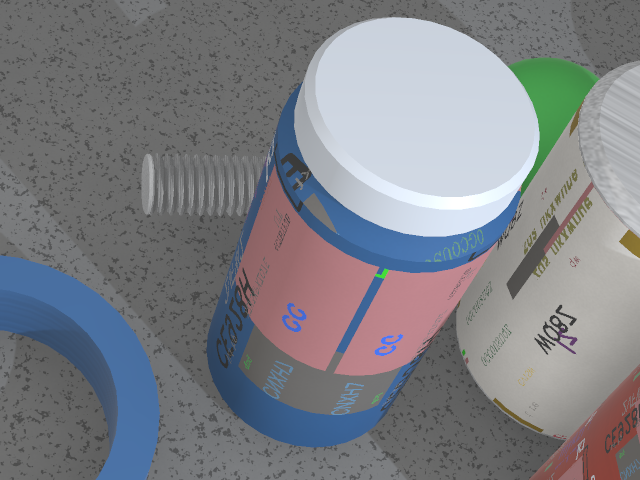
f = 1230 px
**Question:** How far does the camera sit from the jar @ <367, 226>?
**Answer:** 28.4 cm

**Question:** Depth estimate for point <573, 297>, please.
**Answer:** 34.5 cm

**Question:** Which of point <108, 399> and point <329, 31> is at the greater distance from the camera?
**Answer:** point <329, 31>

**Question:** Does the camera see point <242, 193> from a shorter distance than point <309, 356>? (yes/no)
**Answer:** no

**Question:** Range to point <510, 393>?
**Answer:** 38.8 cm

